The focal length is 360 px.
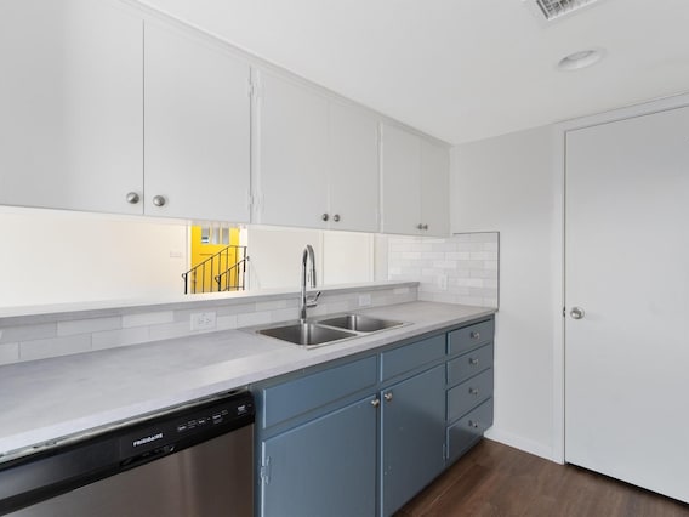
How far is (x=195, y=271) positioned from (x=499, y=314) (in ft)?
15.8

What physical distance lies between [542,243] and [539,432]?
1.29 m

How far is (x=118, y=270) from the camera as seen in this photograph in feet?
14.5

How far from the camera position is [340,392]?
1.46 m

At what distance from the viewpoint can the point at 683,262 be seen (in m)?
1.93

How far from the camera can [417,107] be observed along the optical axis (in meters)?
2.17

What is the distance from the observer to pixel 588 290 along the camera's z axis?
2.24 m

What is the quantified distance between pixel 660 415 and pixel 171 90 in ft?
9.71

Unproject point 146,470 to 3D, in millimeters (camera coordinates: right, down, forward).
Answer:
(-532, 568, 954)

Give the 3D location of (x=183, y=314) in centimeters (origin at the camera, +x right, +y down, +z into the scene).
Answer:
(-74, 26, 164)

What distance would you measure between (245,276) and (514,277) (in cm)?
372

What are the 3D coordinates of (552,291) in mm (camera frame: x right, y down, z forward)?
(1387, 222, 2374)

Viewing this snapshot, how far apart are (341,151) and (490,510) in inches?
82.8

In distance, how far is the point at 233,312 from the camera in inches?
71.2

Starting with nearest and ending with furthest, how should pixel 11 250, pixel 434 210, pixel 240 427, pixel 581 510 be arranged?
pixel 240 427, pixel 581 510, pixel 434 210, pixel 11 250

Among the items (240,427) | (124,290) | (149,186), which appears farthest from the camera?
(124,290)

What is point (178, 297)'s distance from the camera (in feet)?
5.67

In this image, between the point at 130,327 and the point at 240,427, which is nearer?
the point at 240,427

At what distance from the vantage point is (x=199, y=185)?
4.78 feet

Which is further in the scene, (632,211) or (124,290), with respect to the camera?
(124,290)

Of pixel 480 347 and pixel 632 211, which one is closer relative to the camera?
pixel 632 211

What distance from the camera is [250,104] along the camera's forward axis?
1.62m

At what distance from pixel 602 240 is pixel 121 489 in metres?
2.60
